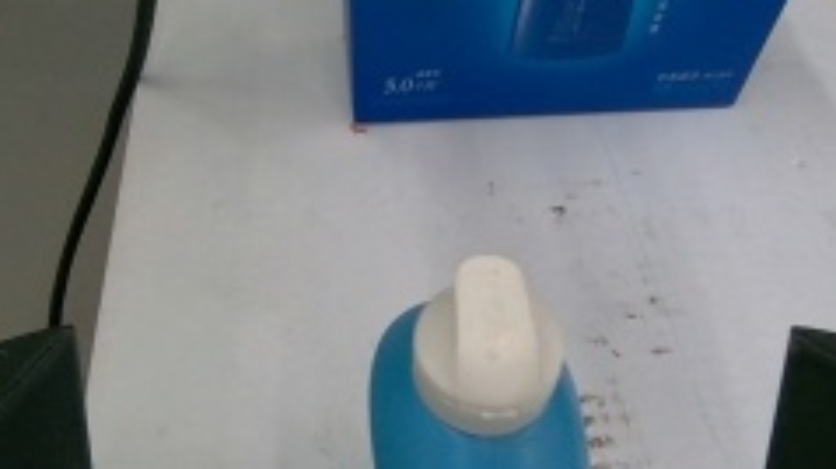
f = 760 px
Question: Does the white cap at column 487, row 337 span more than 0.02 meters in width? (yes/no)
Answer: Yes

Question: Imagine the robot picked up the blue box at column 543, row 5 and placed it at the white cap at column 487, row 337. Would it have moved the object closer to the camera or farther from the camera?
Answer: Closer

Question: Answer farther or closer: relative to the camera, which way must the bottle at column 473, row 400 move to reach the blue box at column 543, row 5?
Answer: Farther

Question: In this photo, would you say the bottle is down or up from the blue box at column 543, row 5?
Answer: Down

